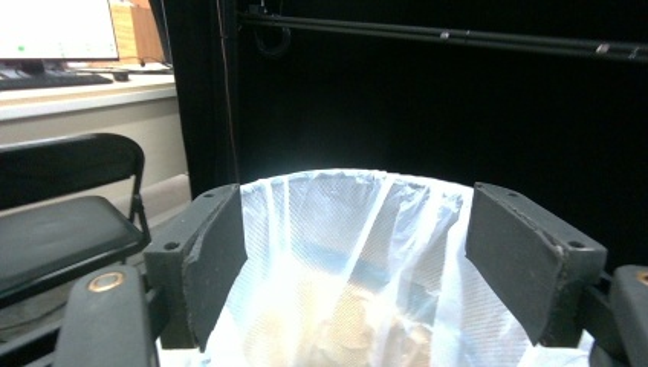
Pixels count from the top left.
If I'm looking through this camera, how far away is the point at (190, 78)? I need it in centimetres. 131.0 cm
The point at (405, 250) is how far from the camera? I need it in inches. 11.7 in
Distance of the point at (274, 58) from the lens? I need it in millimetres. 1396 mm
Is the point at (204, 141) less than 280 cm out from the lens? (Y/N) Y
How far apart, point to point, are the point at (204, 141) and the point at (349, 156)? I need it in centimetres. 64.9 cm
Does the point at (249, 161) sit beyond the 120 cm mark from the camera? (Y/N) Y
